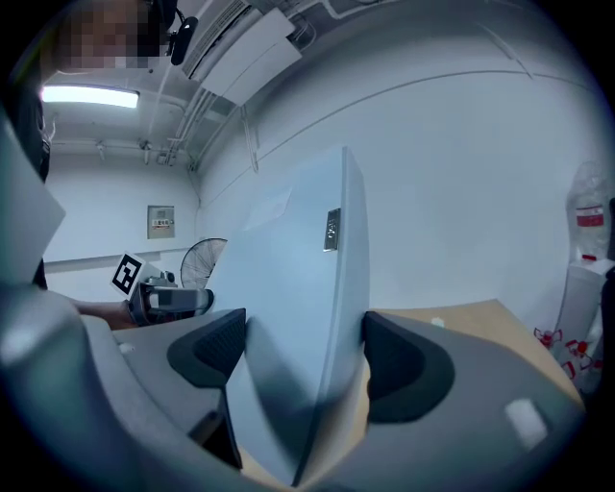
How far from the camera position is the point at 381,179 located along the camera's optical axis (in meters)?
0.818

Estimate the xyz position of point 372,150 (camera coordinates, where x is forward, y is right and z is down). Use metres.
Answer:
(0.830, 0.452, -0.613)

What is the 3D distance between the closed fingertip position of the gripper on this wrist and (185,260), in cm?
175.5

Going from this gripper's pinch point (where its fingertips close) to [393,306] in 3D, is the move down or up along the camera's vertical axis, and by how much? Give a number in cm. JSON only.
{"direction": "down", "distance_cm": 35.8}

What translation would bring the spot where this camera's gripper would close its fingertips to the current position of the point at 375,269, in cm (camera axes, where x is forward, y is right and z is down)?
(77.0, 46.2, 12.6)

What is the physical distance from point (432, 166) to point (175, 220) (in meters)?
3.658

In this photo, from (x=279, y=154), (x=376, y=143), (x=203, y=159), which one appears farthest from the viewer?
(x=203, y=159)

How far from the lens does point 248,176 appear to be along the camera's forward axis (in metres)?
1.585

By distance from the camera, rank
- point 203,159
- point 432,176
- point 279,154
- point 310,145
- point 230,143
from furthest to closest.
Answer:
1. point 203,159
2. point 230,143
3. point 279,154
4. point 310,145
5. point 432,176

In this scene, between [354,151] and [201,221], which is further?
[201,221]

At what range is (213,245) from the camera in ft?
4.966

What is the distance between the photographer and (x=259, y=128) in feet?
4.916

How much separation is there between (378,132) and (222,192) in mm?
2116

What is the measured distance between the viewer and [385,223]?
0.827m

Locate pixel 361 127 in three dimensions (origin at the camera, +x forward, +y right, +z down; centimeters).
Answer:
(84.7, 41.0, -82.4)

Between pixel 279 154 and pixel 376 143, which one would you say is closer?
pixel 376 143

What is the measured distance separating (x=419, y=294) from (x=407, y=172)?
74.5 cm

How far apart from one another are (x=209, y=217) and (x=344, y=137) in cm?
245.1

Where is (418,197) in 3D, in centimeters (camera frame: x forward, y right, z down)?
(70.7, 66.6, -26.0)

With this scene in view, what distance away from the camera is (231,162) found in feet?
6.003

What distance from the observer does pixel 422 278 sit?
2.342 ft

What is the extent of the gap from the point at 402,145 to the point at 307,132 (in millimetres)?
785

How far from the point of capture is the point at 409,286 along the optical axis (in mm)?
755

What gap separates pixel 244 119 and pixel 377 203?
76.25 inches

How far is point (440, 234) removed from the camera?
0.649 meters

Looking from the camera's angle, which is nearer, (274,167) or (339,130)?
(339,130)

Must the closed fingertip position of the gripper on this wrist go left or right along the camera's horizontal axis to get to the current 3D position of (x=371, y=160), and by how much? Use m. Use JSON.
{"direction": "right", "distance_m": 0.448}
